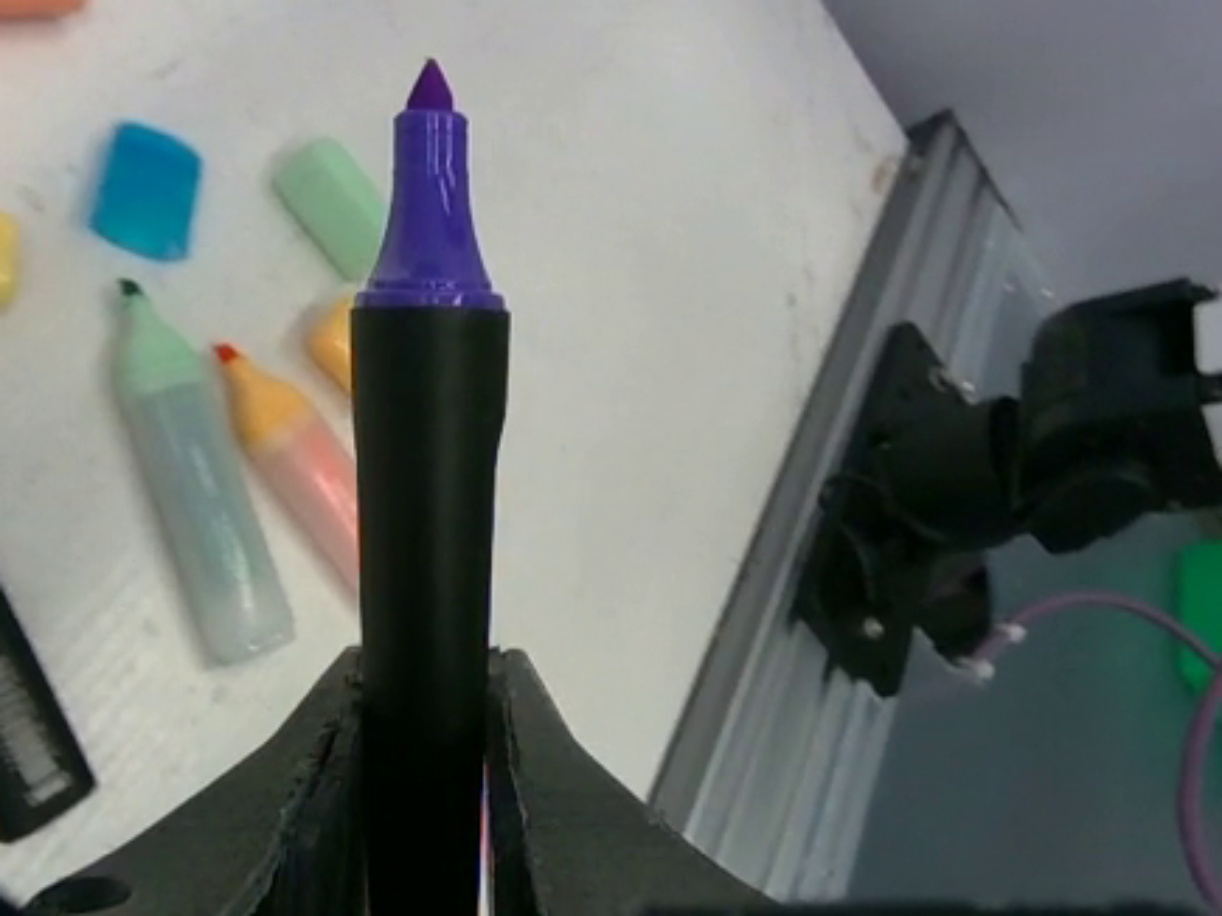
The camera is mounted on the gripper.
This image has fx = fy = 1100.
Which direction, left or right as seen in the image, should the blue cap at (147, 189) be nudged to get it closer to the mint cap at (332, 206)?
right
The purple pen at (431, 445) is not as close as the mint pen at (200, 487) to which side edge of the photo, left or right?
left
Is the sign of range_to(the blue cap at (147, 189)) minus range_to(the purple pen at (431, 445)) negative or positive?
positive
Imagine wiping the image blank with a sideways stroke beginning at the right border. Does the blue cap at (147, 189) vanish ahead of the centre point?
no
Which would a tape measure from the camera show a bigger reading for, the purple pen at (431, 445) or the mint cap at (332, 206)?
the mint cap
